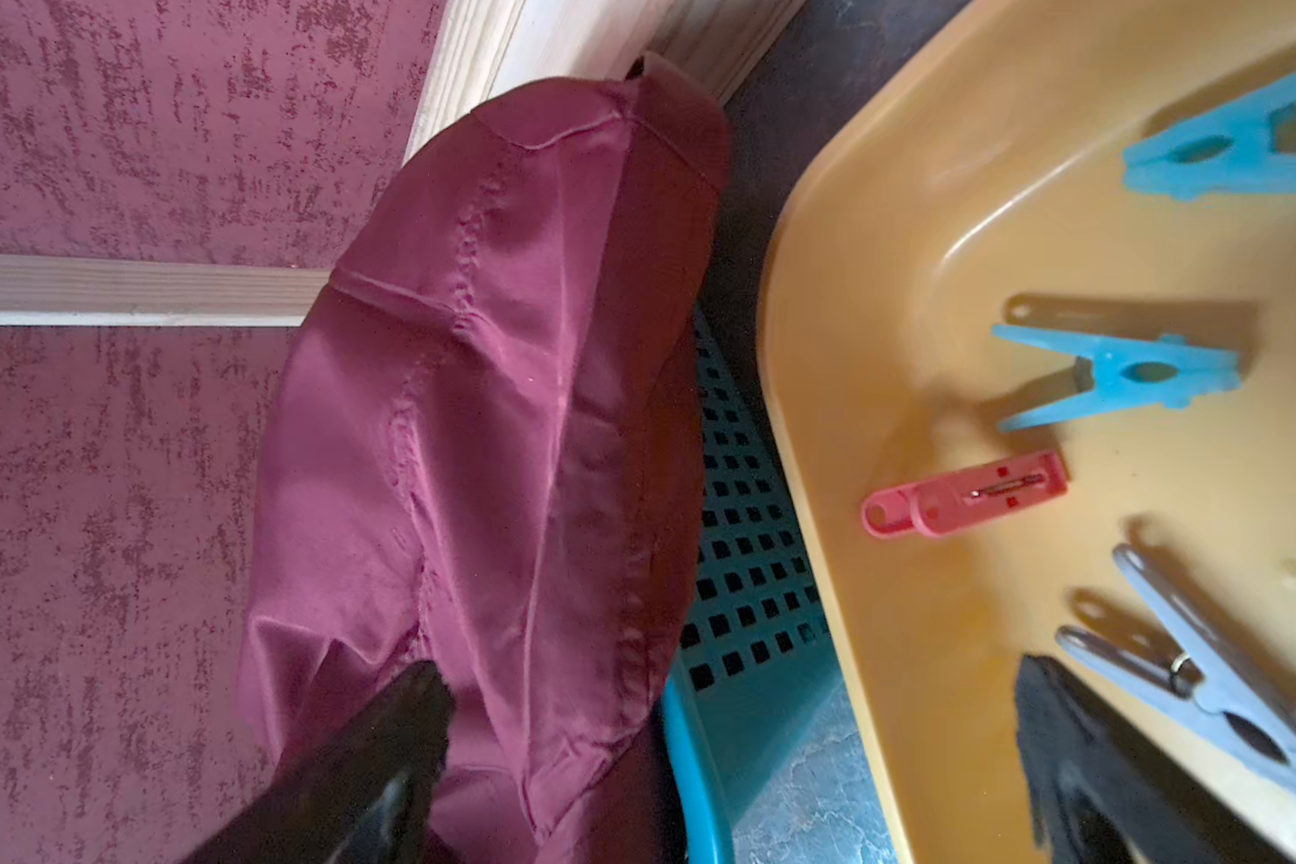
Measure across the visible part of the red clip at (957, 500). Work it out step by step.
True size ≈ 5.9 cm
Endpoints: (863, 525), (1067, 473)
Apparent size = sqrt((1067 - 863)^2 + (525 - 473)^2) = 211 px
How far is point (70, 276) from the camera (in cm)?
42.5
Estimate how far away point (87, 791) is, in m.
0.567
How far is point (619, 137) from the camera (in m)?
0.164
